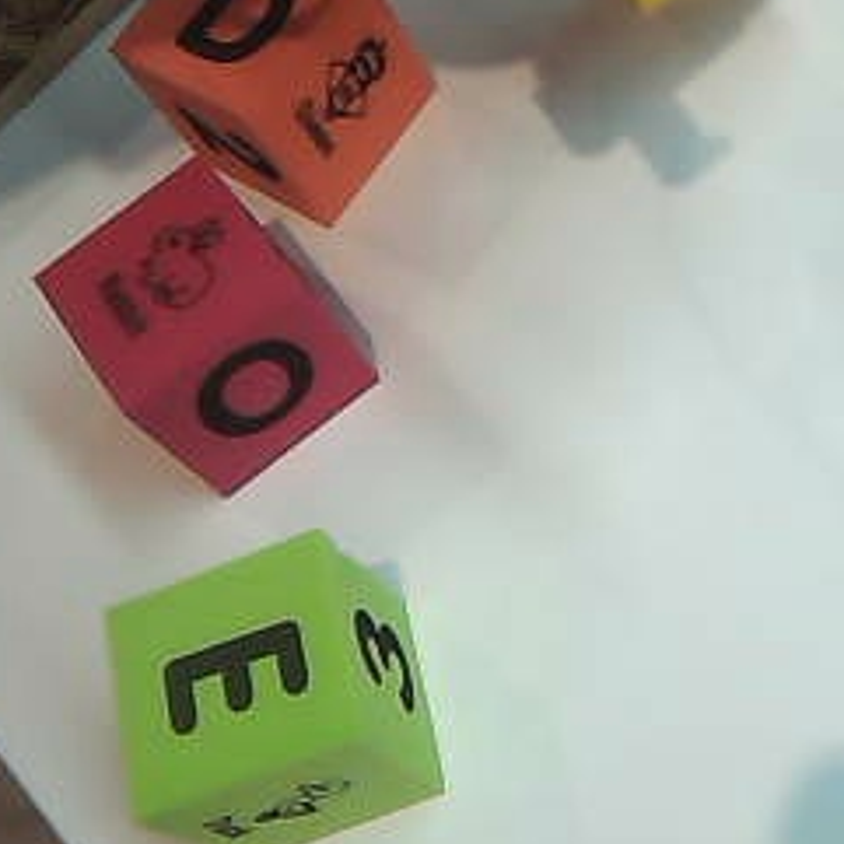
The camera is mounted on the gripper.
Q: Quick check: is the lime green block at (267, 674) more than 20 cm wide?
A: No.
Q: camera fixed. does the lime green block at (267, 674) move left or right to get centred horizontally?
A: Right.
